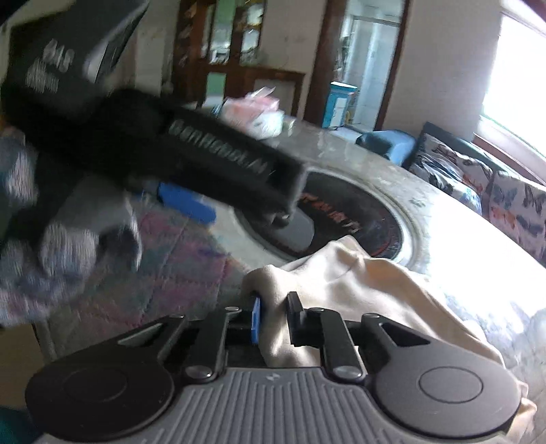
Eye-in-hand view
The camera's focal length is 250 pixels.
Question: How far from the camera would you say the spot at pixel column 339, row 133 is? Reply in plain English.
Answer: The camera is separated from the spot at pixel column 339, row 133 by 329.8 cm.

Question: What is the distance between the camera and the patterned cloth at column 164, row 260? Reply in plain English.
Answer: From where the picture was taken, the patterned cloth at column 164, row 260 is about 22.2 cm away.

Question: Tell me which of the cream garment at column 358, row 283 and the table at column 461, row 239 sits nearer to the lens. Reply in plain English.
Answer: For the cream garment at column 358, row 283 versus the table at column 461, row 239, closer to the camera is the cream garment.

Question: How far off is the spot at pixel column 219, row 68 from whoever took this picture? Reply in plain English.
Answer: Relative to the camera, the spot at pixel column 219, row 68 sits at a depth of 230.0 cm.

Question: Which lies at the greater depth: the spot at pixel column 110, row 194 or the spot at pixel column 376, row 404? Reply in plain English.
Answer: Of the spot at pixel column 110, row 194 and the spot at pixel column 376, row 404, the one with the larger depth is the spot at pixel column 110, row 194.

Question: Figure out the depth difference between the spot at pixel column 189, row 238 and the closer spot at pixel column 125, row 152
Reply in plain English.
Answer: The range offset of the spot at pixel column 189, row 238 beyond the spot at pixel column 125, row 152 is 17.6 cm.

